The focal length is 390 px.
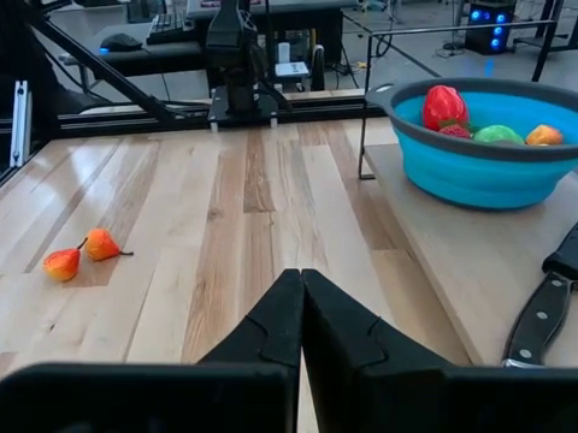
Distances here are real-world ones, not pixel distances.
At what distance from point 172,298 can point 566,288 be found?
1.015 feet

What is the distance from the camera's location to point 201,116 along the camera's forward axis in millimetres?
702

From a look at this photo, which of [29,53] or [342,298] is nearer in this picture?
[342,298]

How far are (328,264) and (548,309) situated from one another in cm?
18.4

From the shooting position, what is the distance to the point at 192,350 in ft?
1.018

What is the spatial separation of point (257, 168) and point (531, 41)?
14.672 ft

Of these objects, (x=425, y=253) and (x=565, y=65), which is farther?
(x=565, y=65)

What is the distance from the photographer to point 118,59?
988 millimetres

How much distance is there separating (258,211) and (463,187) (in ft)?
0.743

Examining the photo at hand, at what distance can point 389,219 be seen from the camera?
1.498 feet

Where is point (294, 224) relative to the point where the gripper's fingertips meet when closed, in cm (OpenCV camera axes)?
(0.2, -1.0, 34.4)

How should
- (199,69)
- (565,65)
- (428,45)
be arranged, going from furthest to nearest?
(428,45) → (565,65) → (199,69)

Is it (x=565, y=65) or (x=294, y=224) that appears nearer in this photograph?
(x=294, y=224)

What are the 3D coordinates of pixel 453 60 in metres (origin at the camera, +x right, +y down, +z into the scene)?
(1.580, -1.509, 3.894)

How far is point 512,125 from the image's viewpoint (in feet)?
1.467

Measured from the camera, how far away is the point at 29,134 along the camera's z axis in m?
0.629

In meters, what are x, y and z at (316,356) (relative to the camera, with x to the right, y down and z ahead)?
(0.006, 0.030, 0.084)

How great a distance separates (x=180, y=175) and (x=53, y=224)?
17.9cm

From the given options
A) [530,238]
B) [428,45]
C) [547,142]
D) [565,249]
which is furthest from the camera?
[428,45]

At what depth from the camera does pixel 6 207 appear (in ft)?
1.643

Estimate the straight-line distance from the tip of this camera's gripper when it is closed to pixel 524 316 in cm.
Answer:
21.8

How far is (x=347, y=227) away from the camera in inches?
17.50

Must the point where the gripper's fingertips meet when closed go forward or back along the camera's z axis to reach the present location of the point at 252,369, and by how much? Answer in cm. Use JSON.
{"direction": "back", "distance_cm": 7.4}

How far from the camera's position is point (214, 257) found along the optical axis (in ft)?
1.328

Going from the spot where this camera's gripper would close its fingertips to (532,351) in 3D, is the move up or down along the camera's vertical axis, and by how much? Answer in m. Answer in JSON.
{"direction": "down", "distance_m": 0.061}

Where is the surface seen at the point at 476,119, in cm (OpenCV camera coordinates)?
(21.3, -11.1, 46.2)

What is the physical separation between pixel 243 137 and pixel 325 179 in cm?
20.4
